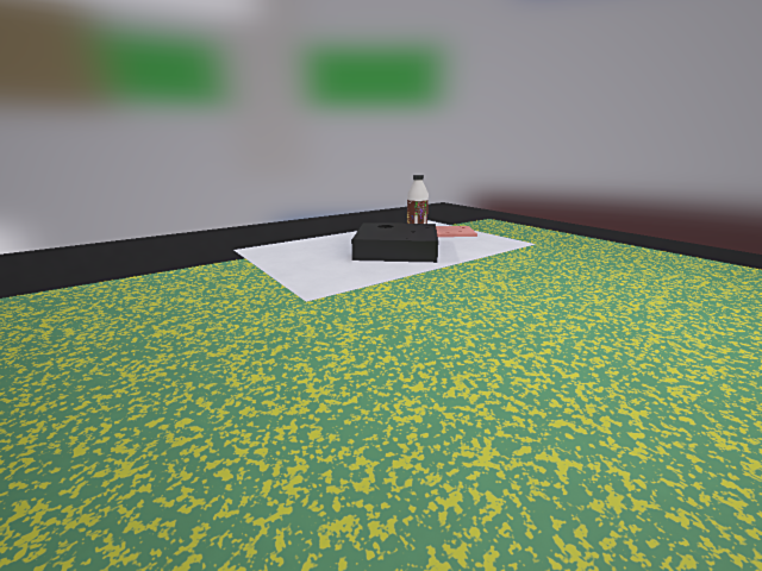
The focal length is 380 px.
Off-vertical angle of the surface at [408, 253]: 0°
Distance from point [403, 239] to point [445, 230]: 33.1 centimeters
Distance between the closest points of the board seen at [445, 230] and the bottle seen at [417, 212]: 2.0 centimeters
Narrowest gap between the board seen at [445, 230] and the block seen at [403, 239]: 6.0 centimeters
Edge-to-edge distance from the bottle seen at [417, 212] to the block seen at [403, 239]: 7.5 centimeters
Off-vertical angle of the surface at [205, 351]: 90°
